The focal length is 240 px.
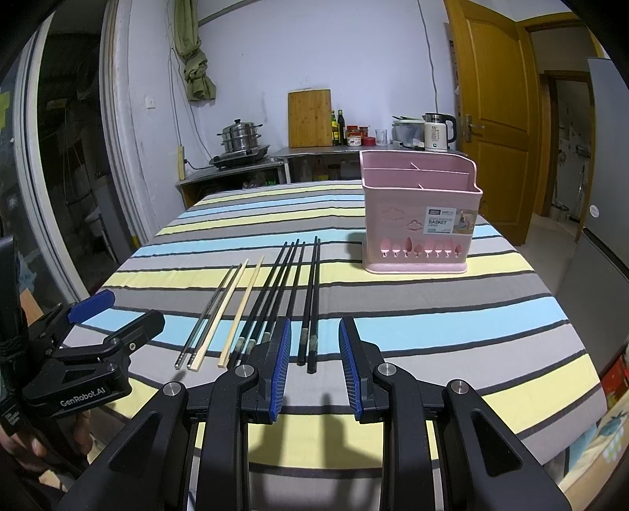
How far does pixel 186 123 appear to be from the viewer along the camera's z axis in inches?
52.64

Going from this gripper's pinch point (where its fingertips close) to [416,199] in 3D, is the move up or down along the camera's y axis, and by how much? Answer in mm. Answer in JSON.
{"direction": "up", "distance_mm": 106}

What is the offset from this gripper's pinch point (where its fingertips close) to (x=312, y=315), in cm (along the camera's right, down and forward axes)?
(-0.1, 1.6, 11.6)

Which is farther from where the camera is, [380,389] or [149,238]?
[149,238]

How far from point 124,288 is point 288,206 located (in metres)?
0.373

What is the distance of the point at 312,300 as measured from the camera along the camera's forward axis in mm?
264

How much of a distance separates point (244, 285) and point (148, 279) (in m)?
0.175

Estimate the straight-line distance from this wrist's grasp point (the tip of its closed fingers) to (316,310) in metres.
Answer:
0.122

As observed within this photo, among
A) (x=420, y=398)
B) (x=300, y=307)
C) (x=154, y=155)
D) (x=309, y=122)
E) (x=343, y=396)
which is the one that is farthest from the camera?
(x=309, y=122)

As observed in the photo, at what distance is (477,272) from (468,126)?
1.429 m

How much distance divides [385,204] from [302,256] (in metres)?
0.142

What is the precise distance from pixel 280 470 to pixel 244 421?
0.110 m

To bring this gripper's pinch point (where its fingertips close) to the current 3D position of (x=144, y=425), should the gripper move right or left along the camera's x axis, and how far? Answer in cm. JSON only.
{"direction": "left", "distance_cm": 5.1}

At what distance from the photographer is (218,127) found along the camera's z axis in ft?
5.038

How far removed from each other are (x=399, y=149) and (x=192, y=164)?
1.392m

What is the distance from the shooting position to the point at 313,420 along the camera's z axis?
0.503 ft

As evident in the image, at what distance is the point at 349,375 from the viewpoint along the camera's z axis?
0.082 metres

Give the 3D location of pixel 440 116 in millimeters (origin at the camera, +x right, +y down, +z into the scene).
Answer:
(730, -849, 1051)

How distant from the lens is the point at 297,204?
1.742ft

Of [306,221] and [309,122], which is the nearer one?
[306,221]

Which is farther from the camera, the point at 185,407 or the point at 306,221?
the point at 306,221

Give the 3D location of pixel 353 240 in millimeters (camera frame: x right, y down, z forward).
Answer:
(62, -38, 369)

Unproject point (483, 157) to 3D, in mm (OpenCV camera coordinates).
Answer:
(1128, -712, 1191)

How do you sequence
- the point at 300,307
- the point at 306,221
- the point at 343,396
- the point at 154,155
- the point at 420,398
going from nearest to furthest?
the point at 420,398, the point at 343,396, the point at 300,307, the point at 306,221, the point at 154,155

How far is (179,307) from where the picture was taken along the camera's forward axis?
0.867 ft

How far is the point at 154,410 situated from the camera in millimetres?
53

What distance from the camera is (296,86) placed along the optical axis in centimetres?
137.4
